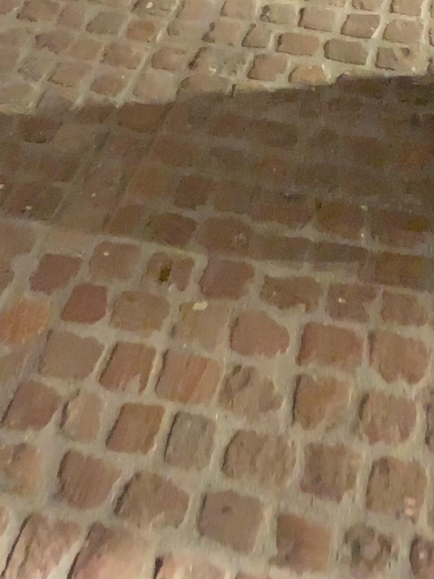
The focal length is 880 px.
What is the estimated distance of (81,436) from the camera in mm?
1432

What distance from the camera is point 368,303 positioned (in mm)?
1568

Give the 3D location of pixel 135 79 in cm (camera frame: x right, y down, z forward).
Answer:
(-19, -48, 201)

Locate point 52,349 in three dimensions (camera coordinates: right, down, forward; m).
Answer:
(-0.28, 0.10, 1.54)

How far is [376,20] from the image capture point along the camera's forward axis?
2129 mm

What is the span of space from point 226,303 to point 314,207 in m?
0.29

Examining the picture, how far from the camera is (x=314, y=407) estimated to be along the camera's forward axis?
1440mm

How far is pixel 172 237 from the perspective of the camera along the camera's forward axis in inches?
66.6

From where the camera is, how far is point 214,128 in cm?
189

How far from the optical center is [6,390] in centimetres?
149

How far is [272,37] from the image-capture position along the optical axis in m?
2.10

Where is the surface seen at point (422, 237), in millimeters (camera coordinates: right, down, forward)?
(390, -98, 1660)

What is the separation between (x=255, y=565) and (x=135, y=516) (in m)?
0.19

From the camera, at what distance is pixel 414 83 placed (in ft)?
6.44
